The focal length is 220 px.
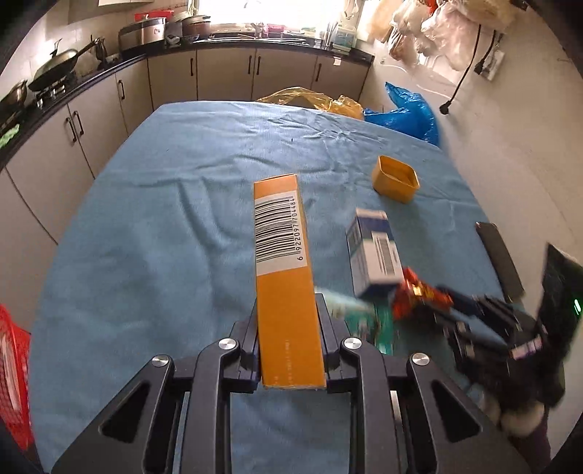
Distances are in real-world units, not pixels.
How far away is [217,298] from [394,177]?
29.9 centimetres

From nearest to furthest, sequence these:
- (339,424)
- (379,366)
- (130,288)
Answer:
(379,366), (339,424), (130,288)

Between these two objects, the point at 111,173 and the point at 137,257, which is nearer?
the point at 137,257

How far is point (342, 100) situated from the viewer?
723 mm

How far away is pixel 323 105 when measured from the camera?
0.74 meters

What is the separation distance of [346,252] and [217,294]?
130 mm

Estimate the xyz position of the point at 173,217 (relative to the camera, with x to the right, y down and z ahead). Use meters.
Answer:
(-0.121, -0.025, 0.209)

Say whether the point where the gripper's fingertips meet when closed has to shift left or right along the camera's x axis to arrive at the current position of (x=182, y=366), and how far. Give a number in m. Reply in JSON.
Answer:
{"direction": "left", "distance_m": 0.039}

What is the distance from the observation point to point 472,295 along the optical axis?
21.7 centimetres

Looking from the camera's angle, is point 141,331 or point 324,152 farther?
point 324,152

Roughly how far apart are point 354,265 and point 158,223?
0.20m

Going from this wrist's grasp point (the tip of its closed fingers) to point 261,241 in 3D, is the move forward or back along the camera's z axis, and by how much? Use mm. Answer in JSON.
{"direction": "back", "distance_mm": 31}

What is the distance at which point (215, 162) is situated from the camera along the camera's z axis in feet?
0.89

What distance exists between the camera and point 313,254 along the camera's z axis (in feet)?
0.70

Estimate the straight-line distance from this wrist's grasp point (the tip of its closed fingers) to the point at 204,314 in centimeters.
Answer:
7.8

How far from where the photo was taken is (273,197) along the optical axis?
0.11 meters

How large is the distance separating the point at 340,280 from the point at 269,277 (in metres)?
0.13

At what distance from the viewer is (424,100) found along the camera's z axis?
63.4 centimetres

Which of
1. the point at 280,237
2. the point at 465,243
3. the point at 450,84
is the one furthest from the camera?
the point at 450,84

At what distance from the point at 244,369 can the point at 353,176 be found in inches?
11.32

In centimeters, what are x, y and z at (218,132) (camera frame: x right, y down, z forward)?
(-11.4, -17.5, 31.5)

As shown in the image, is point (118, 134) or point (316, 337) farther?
point (118, 134)

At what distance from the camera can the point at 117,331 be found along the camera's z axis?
0.439ft

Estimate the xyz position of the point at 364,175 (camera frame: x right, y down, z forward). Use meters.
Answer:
(0.110, -0.099, 0.308)

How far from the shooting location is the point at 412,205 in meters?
0.29

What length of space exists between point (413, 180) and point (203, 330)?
32.5cm

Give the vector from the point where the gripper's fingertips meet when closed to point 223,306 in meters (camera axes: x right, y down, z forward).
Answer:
(-0.053, 0.017, 0.039)
